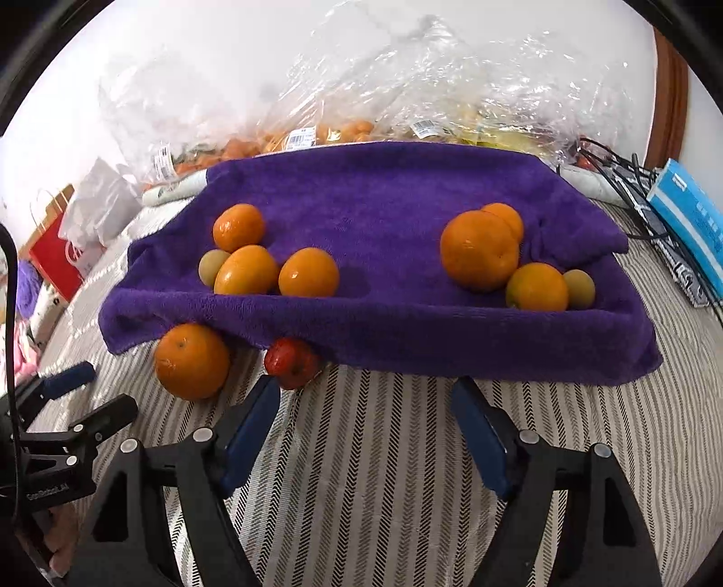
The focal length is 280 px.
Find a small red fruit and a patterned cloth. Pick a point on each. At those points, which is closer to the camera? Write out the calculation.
Small red fruit: at (289, 359), depth: about 11.7 cm
Patterned cloth: at (365, 488), depth: about 9.6 cm
Comparison: 9.6 < 11.7
Answer: patterned cloth
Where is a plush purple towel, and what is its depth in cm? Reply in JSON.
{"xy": [377, 204], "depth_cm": 21.8}
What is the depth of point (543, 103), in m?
0.193
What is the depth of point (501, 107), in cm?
22.6
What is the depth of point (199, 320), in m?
0.127
